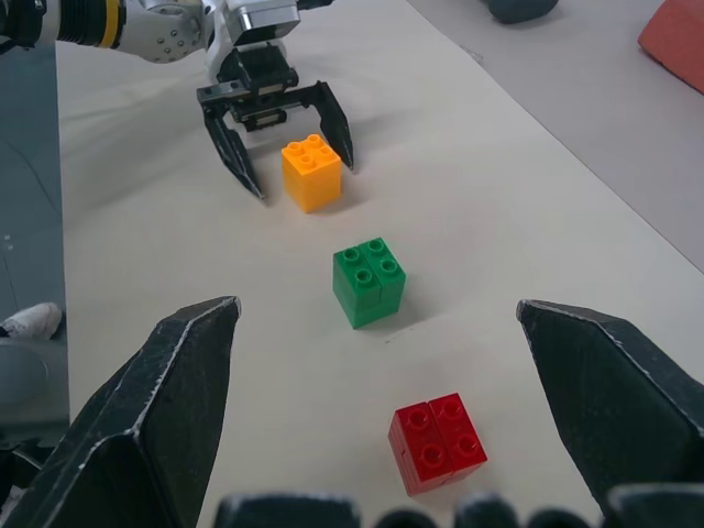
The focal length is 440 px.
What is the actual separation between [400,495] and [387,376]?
5.9 centimetres

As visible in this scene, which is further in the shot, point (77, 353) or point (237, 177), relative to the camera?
point (237, 177)

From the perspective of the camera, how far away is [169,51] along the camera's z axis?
0.333 meters

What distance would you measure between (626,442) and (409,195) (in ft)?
0.878

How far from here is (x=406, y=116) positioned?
0.379 meters

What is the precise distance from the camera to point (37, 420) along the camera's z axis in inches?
14.94

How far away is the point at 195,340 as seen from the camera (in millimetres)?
75

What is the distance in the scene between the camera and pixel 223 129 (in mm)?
313

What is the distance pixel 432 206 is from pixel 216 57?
0.191 metres

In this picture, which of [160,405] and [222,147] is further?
[222,147]

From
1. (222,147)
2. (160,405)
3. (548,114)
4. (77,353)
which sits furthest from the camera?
(548,114)

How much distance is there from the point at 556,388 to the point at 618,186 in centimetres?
31.4

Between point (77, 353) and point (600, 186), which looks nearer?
point (77, 353)

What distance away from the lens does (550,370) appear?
0.090 metres

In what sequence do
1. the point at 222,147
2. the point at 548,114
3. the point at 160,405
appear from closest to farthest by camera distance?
the point at 160,405, the point at 222,147, the point at 548,114

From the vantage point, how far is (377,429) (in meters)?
0.222

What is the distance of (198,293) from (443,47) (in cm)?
36.2

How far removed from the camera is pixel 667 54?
1.414 ft

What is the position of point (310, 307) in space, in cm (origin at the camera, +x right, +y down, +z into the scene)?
(-2.2, 2.6, 26.4)

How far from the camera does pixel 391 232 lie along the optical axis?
30.2 cm

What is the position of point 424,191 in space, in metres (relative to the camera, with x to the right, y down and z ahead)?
(0.057, -0.055, 0.326)

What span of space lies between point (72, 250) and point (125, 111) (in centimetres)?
15.4

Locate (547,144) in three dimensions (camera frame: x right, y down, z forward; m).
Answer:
(0.168, -0.102, 0.365)
